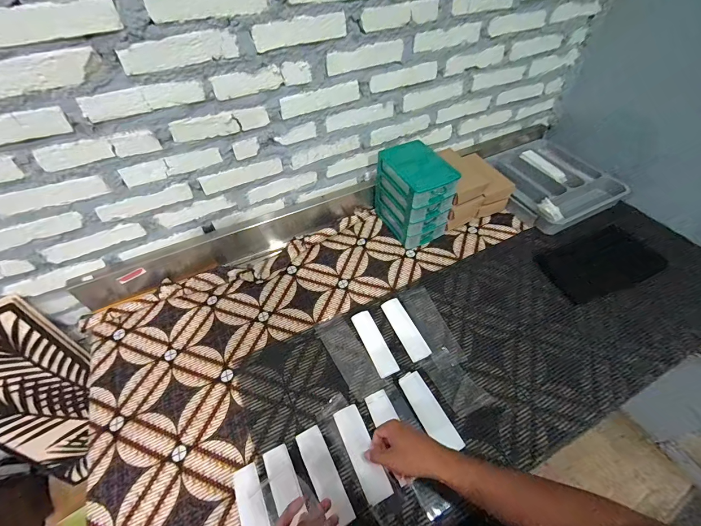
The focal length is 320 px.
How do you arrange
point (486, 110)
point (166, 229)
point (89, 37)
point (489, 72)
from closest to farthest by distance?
point (89, 37), point (166, 229), point (489, 72), point (486, 110)

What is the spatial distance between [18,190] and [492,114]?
1215 millimetres

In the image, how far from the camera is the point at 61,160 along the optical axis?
0.596 meters

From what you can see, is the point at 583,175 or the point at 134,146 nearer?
the point at 134,146

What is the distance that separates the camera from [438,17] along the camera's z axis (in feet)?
2.375

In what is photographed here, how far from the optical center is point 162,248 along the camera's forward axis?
811mm

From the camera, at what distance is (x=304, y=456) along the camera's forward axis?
568 millimetres

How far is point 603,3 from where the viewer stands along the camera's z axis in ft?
2.948

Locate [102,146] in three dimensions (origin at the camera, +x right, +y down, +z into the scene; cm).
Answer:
(-46.8, -21.9, 60.4)

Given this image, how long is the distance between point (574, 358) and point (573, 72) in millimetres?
983

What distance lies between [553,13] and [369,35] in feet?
1.948

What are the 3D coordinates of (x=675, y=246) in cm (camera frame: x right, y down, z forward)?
(91.6, -4.7, 89.1)

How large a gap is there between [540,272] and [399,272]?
375 millimetres

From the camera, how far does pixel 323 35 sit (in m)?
0.642

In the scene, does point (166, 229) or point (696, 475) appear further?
point (696, 475)

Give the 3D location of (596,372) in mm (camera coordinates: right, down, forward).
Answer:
(518, 230, 667)

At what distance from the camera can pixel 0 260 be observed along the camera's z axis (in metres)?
0.670

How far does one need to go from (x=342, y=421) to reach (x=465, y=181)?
0.765 metres

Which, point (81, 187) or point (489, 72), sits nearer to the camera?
point (81, 187)

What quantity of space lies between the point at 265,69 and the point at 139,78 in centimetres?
22.3

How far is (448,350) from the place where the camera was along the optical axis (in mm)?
701

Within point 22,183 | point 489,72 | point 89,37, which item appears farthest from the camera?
point 489,72

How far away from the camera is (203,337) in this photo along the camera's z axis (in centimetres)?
74.9
